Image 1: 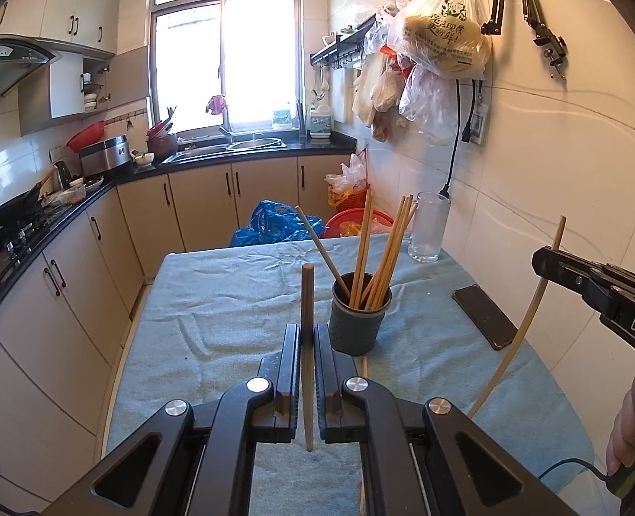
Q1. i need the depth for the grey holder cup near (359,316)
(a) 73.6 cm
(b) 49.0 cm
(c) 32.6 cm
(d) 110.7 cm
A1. c

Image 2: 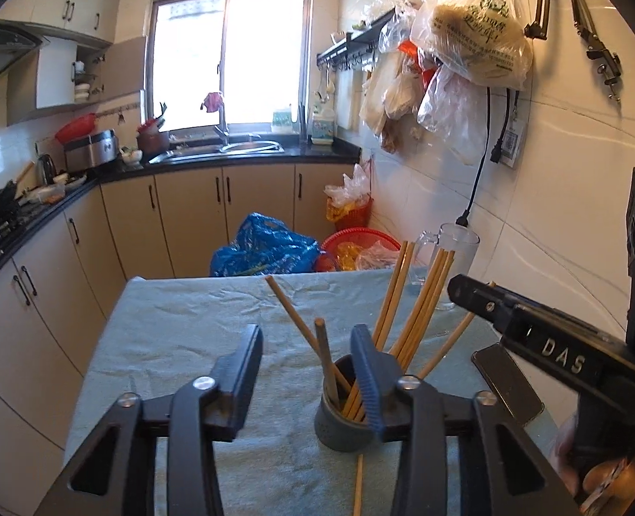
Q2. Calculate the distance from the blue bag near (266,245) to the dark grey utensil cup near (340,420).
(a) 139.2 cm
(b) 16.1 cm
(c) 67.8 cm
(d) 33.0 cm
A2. c

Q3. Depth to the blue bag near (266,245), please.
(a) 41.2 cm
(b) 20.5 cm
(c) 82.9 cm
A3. c

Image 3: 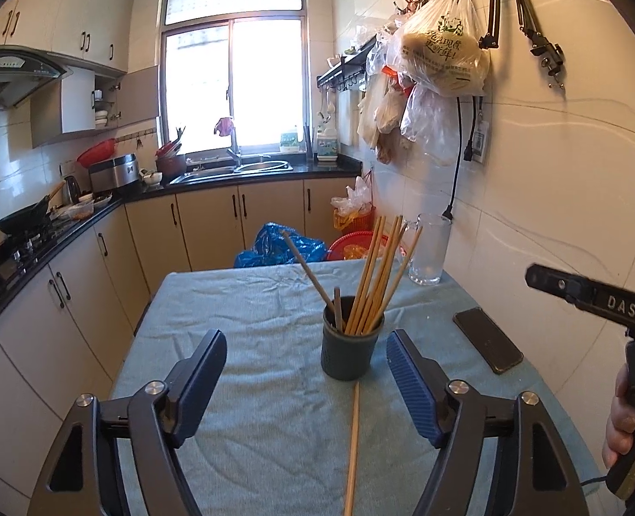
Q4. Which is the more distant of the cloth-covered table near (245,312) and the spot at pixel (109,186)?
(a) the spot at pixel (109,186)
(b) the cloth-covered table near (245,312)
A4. a

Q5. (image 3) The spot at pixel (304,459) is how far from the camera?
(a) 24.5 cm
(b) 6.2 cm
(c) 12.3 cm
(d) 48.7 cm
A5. a

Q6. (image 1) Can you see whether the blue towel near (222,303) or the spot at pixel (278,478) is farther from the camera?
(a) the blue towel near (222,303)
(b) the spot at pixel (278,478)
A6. a

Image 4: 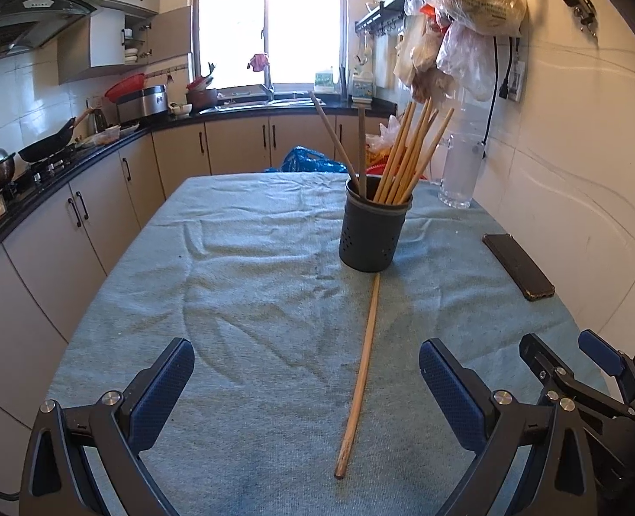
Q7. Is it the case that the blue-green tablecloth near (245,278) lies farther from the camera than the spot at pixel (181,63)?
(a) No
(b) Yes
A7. a

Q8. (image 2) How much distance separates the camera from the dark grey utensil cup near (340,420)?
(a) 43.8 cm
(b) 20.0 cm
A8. b

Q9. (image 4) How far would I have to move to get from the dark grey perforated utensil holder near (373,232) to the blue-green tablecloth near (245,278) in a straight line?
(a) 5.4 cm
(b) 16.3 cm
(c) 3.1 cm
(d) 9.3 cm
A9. b

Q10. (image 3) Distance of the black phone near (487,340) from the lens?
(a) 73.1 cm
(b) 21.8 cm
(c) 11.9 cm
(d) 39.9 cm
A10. d

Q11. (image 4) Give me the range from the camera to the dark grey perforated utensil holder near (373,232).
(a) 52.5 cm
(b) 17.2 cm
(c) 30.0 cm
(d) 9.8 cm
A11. c

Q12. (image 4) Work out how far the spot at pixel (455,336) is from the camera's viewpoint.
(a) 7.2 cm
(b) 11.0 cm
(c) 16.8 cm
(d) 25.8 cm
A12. d

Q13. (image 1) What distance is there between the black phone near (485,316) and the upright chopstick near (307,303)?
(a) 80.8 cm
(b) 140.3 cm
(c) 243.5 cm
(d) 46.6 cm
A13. d

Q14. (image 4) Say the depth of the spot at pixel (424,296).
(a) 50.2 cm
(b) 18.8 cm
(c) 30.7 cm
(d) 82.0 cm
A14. c

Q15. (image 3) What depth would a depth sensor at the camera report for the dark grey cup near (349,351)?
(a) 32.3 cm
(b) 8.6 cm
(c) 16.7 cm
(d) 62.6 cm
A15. a

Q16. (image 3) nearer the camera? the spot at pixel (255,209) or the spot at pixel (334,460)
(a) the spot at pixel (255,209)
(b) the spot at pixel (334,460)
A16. b

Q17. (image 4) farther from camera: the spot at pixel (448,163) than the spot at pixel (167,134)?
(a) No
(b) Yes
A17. a

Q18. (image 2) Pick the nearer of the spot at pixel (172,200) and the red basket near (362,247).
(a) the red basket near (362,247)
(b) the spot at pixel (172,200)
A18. a

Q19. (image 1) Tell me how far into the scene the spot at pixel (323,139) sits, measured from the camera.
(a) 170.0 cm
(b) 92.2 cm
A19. a

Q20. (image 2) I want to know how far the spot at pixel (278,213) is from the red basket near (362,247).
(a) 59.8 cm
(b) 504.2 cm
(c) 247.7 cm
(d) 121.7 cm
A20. a

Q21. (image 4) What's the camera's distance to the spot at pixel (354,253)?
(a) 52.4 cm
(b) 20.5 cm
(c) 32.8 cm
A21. c

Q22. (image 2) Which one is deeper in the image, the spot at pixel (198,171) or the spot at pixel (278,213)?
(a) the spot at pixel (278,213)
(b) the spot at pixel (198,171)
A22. a

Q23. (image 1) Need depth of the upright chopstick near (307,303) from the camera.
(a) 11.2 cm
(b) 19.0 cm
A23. a

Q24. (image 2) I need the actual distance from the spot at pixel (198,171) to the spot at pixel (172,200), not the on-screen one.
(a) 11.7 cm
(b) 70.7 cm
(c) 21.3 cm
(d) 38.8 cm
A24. c

